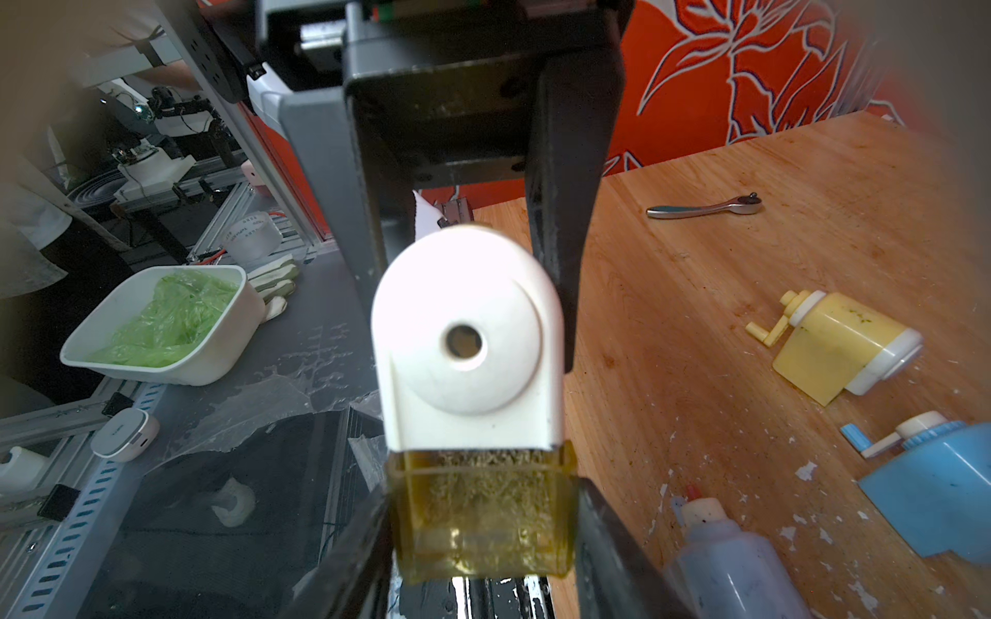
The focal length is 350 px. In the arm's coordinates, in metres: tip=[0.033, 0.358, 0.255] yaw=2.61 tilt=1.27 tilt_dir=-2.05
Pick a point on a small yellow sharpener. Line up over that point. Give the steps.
Small yellow sharpener: at (848, 346)
Going straight down, the gripper lands at: (487, 499)
Offset right in the picture ≈ 0.268 m
Offset up in the picture ≈ 0.147 m
Picture right, in the arm's axes = (cos(yaw), sin(yaw)) = (cos(2.61), sin(2.61)) = (-0.862, 0.507)
Picture up, in the arm's axes = (-sin(yaw), cos(yaw)) = (-0.507, -0.862)
Move = offset right * picture right + offset up * picture up = 0.268 * (-0.862, 0.507) + 0.147 * (-0.507, -0.862) = (-0.306, 0.009) m
New position = tip + move = (0.033, 0.358) + (-0.306, 0.009) = (-0.273, 0.367) m
Distance to move = sqrt((-0.306)^2 + 0.009^2) = 0.306 m
Lined up to begin with (within 0.02 m)? 0.306 >= 0.02, so no
